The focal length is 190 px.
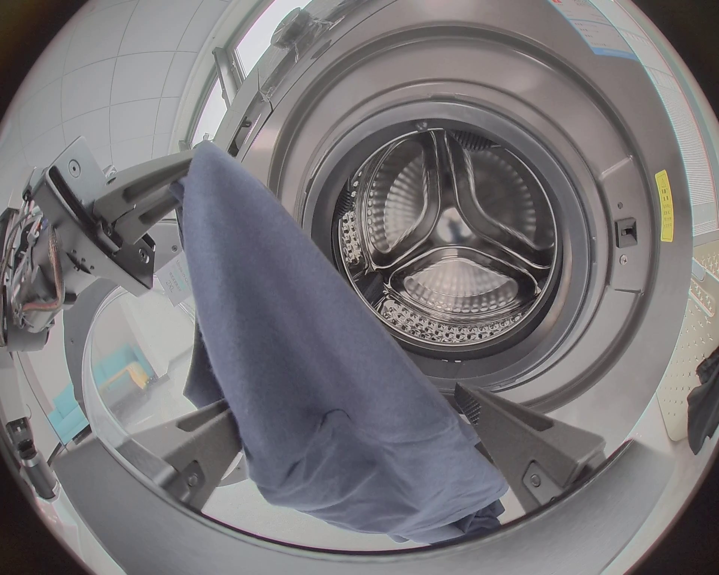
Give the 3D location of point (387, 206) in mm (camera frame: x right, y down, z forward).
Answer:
(72, -208, 474)

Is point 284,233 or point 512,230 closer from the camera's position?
point 284,233

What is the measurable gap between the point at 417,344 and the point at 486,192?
332 millimetres

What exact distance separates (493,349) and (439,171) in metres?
0.358

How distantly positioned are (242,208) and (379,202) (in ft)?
1.490

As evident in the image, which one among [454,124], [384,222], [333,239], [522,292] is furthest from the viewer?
[384,222]

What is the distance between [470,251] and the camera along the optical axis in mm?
397

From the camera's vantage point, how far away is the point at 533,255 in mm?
324

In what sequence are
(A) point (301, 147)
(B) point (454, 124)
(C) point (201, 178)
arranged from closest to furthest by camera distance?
(C) point (201, 178), (B) point (454, 124), (A) point (301, 147)

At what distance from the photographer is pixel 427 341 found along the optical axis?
304 mm

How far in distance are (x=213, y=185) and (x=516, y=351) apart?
0.942ft

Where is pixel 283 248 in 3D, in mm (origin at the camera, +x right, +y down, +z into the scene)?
(-32, -17, 78)

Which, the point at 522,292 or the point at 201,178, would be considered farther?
the point at 522,292

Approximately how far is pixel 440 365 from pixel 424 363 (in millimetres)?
25

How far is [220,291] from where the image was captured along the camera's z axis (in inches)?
2.62

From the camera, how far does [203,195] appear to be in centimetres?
6.4

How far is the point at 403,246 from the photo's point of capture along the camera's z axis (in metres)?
0.491

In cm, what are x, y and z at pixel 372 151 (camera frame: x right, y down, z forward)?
(1.4, -14.5, 18.1)

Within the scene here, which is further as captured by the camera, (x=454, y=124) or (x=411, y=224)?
(x=411, y=224)

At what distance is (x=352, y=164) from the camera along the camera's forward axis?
193 mm

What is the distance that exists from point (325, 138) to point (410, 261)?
379 millimetres

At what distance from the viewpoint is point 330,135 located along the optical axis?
169 millimetres

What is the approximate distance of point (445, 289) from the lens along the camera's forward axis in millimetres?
455
